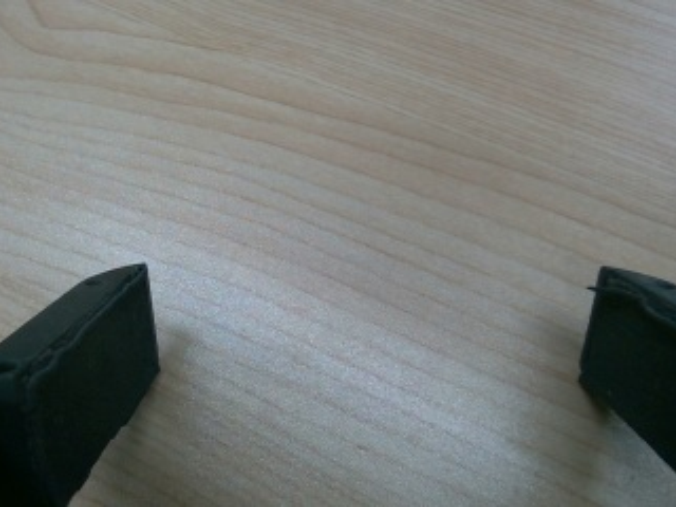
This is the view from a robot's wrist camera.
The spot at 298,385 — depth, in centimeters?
Somewhere near 9.8 cm.
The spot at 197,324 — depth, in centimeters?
Somewhere near 10.4 cm.
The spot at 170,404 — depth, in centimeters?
Somewhere near 9.7 cm.
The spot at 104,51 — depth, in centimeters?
Somewhere near 14.1 cm.
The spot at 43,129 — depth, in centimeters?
Somewhere near 12.8 cm.
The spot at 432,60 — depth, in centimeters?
Somewhere near 14.0 cm.
